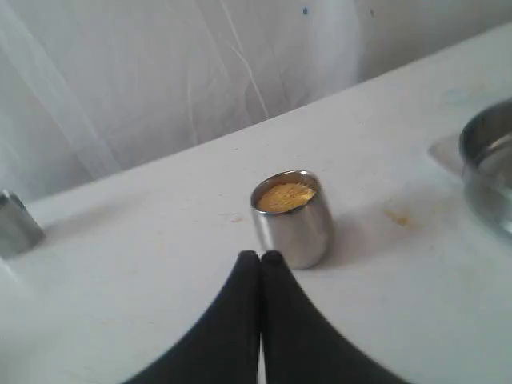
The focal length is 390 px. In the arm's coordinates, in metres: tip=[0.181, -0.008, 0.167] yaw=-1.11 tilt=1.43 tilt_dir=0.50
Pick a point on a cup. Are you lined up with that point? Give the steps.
Cup: at (292, 219)
Spot straight below the gripper: below the image
Offset right in the image ≈ -0.001 m
Offset up in the image ≈ 0.180 m
Image right, in the arm's axes = (cos(yaw), sin(yaw)) = (cos(-1.11), sin(-1.11)) = (0.445, -0.896)
Image up, in the arm's axes = (-sin(yaw), cos(yaw)) = (0.896, 0.445)
Move = offset right · image right + offset up · image up = -0.001 · (0.445, -0.896) + 0.180 · (0.896, 0.445) = (0.161, 0.081) m
Target = tip + move = (0.181, -0.008) + (0.161, 0.081) = (0.342, 0.073) m
Length of the move = √(0.161² + 0.081²) = 0.180 m
Lined up (within 0.02 m)? 0.180 ≥ 0.02, so no
